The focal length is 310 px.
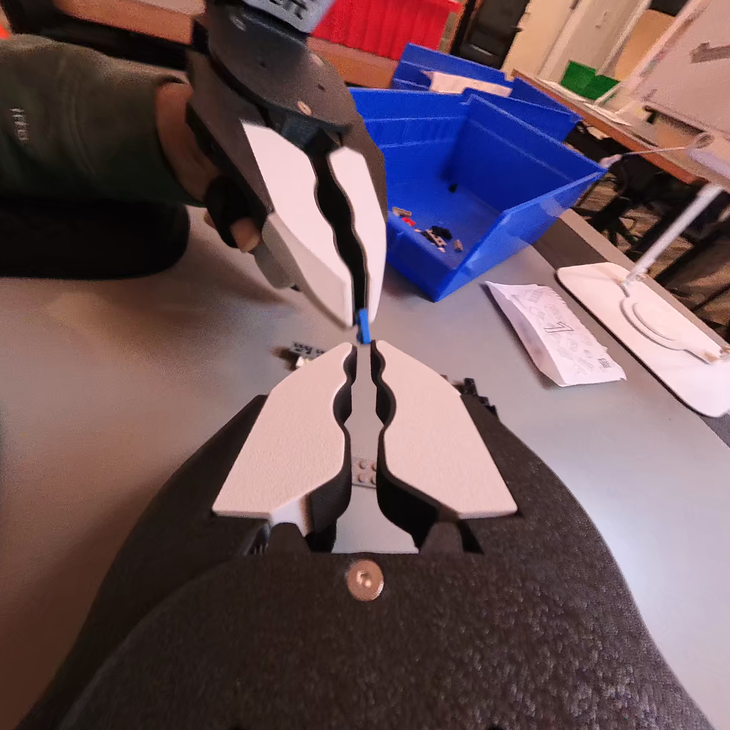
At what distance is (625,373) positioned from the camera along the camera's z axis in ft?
1.03

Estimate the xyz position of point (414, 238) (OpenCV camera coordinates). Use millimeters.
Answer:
(43, -110, 266)

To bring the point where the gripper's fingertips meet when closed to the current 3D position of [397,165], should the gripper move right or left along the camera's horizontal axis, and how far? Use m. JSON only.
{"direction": "right", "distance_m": 0.044}

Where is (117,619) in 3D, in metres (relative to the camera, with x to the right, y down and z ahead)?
(-0.039, 0.040, 0.049)

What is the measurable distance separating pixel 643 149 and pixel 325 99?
1.78 metres

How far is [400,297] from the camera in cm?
29.6

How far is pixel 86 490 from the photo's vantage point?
0.15 meters

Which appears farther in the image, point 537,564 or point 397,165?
point 397,165

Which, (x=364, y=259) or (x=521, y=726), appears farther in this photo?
(x=364, y=259)

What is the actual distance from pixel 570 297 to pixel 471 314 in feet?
0.55

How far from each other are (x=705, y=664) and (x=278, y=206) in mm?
331

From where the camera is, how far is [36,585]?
12.7 centimetres

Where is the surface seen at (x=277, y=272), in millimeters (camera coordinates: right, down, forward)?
(-44, -46, 153)

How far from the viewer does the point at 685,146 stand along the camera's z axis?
0.975 feet

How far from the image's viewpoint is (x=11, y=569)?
5.05 inches

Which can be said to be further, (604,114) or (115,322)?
(604,114)

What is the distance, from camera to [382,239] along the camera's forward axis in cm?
15.2

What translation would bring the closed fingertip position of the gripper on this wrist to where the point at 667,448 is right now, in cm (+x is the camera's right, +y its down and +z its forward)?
(26.5, 8.1, 12.4)

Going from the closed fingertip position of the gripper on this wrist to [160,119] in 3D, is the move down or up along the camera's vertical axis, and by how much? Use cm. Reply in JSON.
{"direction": "up", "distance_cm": 14.2}

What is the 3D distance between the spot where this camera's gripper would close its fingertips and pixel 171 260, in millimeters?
198

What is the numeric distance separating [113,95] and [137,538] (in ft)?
0.86

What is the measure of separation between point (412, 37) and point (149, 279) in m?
0.74

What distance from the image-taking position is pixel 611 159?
1.137 ft

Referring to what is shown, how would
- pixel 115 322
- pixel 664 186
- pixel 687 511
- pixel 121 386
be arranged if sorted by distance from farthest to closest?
pixel 664 186
pixel 687 511
pixel 115 322
pixel 121 386

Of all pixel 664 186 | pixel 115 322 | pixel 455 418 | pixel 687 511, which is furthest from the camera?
pixel 664 186

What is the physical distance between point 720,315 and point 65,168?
3.37 meters

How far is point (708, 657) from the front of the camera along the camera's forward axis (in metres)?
0.18
